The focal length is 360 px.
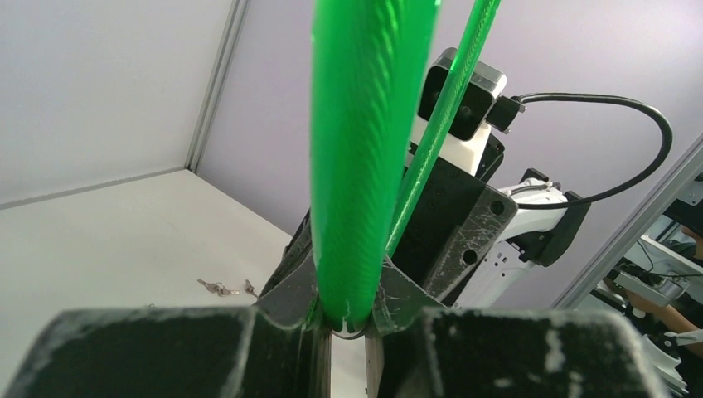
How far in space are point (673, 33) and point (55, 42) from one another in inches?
42.57

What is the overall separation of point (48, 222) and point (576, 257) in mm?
1067

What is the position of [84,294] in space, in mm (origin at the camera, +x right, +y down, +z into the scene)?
(-414, 145, 543)

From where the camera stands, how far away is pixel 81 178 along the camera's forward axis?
751 mm

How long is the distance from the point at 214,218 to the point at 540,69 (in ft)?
2.617

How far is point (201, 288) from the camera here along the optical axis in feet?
2.147

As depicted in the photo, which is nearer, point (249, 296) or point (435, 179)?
point (435, 179)

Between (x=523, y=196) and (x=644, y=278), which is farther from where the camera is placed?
(x=644, y=278)

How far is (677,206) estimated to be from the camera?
77.9cm

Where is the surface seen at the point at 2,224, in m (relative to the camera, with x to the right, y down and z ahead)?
(-0.582, 0.040, 0.587)

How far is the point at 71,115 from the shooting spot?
0.662 m

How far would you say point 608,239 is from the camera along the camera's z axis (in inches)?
30.42

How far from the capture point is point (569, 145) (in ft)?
2.461

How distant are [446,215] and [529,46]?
2.236 feet

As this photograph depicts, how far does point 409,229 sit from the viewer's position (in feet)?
0.714

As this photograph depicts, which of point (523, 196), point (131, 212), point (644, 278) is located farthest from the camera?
point (644, 278)

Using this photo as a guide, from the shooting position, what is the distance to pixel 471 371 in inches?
1.22
